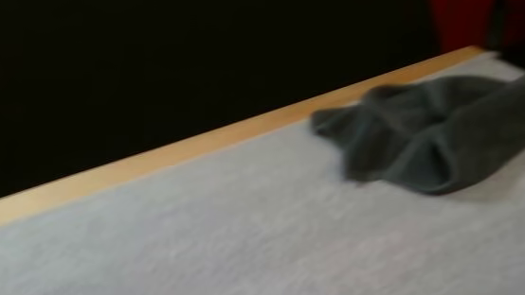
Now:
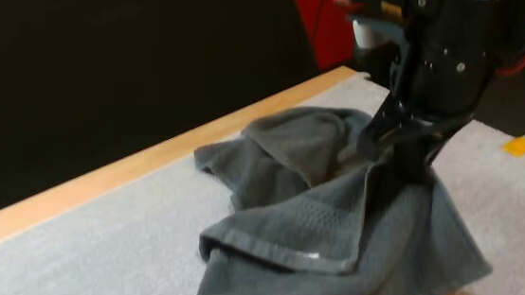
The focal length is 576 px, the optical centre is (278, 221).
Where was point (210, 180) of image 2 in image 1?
[323, 141]
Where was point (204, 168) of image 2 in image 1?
[317, 131]
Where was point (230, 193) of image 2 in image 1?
[341, 152]
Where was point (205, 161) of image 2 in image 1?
[318, 124]
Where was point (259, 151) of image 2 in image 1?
[373, 117]
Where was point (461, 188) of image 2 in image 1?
out of view
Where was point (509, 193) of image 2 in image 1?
out of view
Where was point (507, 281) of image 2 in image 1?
out of view
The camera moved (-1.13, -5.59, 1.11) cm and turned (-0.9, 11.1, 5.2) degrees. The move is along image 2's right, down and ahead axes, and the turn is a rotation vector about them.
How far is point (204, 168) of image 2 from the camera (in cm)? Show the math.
Match in image 1: (317, 131)
Lens distortion: small
Corrected for the turn = (317, 131) rotated by (0.9, -11.1, -5.2) degrees = (196, 123)
Parallax in y = 123 - 168 = -45 px
Pixels from centre = 123 - 221 = -98 px
Depth = (focal length * move down - pixels from centre * move ahead) / parallax = (576 * (-5.59) - (-98) * 1.11) / (-45) = (-3219.84 - (-108.78)) / (-45) = -3111.06 / (-45) = 69.1 cm
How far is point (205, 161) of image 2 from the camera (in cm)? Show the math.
Match in image 1: (318, 124)
Lens distortion: small
Corrected for the turn = (318, 124) rotated by (0.9, -11.1, -5.2) degrees = (197, 116)
Parallax in y = 116 - 161 = -45 px
Pixels from centre = 116 - 221 = -105 px
Depth = (focal length * move down - pixels from centre * move ahead) / parallax = (576 * (-5.59) - (-105) * 1.11) / (-45) = (-3219.84 - (-116.55)) / (-45) = -3103.29 / (-45) = 69.0 cm
